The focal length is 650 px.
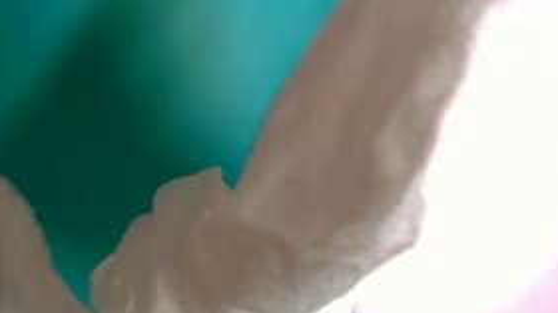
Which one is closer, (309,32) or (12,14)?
(12,14)

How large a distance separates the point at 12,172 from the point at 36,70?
0.033m

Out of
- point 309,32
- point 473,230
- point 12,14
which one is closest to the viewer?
point 12,14

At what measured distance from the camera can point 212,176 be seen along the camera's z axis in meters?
0.206

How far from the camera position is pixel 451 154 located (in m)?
0.233

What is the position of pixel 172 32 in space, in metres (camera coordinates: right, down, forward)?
(-0.034, -0.039, 0.204)

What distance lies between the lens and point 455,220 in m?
0.238

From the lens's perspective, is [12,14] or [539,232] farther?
[539,232]

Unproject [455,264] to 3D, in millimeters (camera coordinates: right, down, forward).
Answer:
(61, 38, 241)

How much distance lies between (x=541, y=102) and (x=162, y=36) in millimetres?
128

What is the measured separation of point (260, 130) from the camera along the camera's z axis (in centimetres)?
21.2

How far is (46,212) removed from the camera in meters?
0.199

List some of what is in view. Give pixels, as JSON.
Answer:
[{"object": "napkin", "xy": [198, 272]}]

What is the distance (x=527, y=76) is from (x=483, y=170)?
0.110 feet

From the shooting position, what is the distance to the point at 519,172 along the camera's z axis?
0.794 ft

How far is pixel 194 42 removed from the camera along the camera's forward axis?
0.677ft

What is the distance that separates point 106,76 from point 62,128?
21 mm

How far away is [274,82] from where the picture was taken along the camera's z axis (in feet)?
0.710
